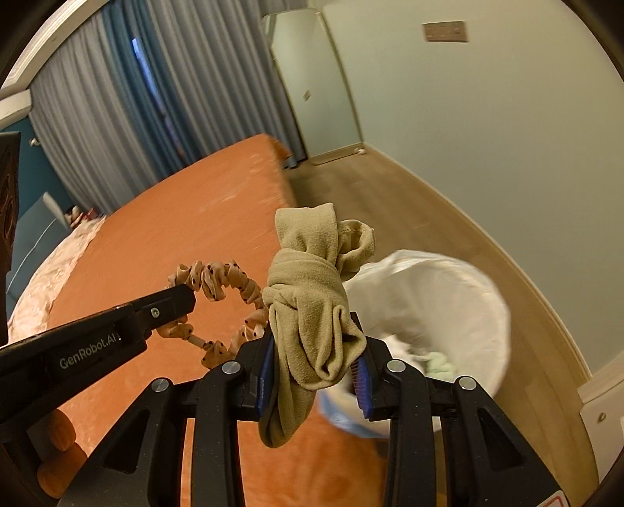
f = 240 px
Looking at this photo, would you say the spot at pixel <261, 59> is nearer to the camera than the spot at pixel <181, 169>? yep
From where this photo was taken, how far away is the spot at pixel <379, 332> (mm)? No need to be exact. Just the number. 431
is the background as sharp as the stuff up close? no, the background looks softer and a bit blurry compared with the gripper up close.
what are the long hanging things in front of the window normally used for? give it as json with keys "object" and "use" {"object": "curtains", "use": "blocking light and giving privacy"}
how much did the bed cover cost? can't tell from a photo
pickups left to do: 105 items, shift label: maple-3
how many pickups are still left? there are 105 items left to pick up.
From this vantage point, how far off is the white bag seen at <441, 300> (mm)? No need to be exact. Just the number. 350
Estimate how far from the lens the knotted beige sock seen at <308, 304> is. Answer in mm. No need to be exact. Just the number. 89
